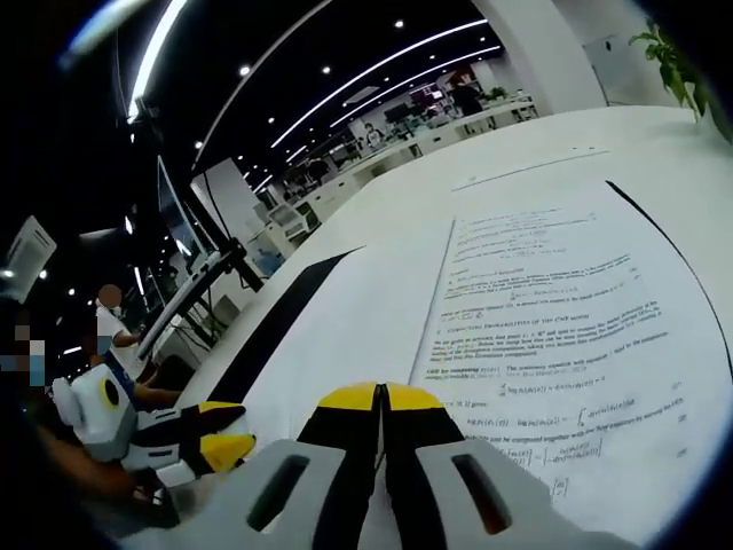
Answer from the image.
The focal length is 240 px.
How far away does the spot at (340, 152) sit from the point where this was shot?
=> 5217 millimeters
Which of the spot at (387, 187) or the spot at (465, 336) is the shorter distance from the camera?
=> the spot at (465, 336)
Camera-to-spot at (536, 177) range?
=> 251 millimeters
For this image, is the spot at (396, 84) less than 3000 millimeters away from the camera? True or false?
=> false
Using depth, how far is the spot at (340, 152) from the spot at (204, 250)?
=> 5744 millimeters
